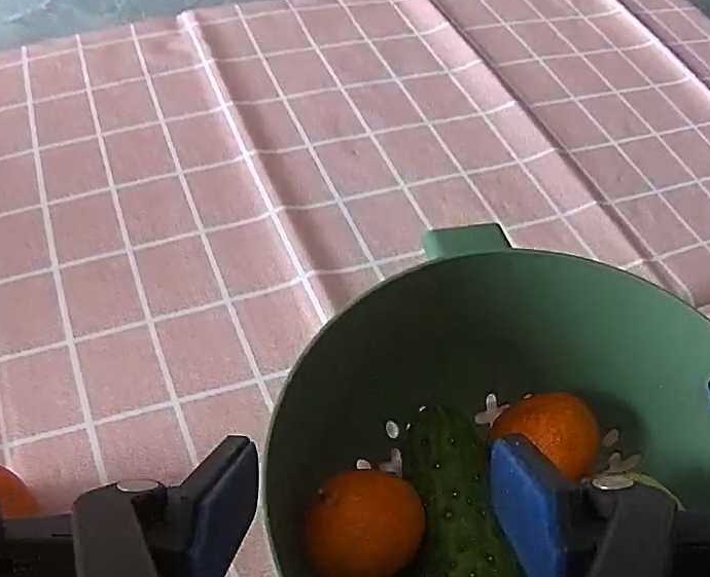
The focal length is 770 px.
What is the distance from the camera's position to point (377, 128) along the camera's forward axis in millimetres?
450

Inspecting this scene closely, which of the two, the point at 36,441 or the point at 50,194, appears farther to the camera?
the point at 50,194

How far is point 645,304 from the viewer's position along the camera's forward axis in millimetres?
288

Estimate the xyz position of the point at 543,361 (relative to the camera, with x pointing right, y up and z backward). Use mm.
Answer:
(80, -31, -318)

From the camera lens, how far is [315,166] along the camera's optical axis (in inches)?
16.74

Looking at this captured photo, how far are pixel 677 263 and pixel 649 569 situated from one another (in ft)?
1.18

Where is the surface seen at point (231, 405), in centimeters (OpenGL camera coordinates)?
(-5.3, -5.0, -32.5)

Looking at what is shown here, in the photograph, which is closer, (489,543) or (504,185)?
(489,543)

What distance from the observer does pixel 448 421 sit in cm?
30.0

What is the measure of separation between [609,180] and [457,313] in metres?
0.20

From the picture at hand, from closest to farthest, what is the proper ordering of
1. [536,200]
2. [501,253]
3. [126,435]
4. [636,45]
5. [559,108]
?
[501,253], [126,435], [536,200], [559,108], [636,45]

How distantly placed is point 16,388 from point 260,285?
0.13m

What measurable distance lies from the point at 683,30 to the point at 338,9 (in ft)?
0.96

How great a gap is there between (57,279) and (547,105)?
32.3 cm

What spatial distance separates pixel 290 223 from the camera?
391 mm

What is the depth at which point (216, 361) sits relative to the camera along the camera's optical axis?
1.110ft

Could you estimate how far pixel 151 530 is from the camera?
0.332 feet

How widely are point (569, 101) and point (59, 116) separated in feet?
1.08

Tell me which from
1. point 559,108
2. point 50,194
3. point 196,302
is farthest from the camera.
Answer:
point 559,108

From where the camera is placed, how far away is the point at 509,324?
1.005 ft

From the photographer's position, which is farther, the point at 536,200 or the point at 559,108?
the point at 559,108

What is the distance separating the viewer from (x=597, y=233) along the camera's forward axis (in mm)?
410

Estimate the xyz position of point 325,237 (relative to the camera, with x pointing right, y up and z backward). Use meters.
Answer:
(-0.015, 0.026, -0.392)
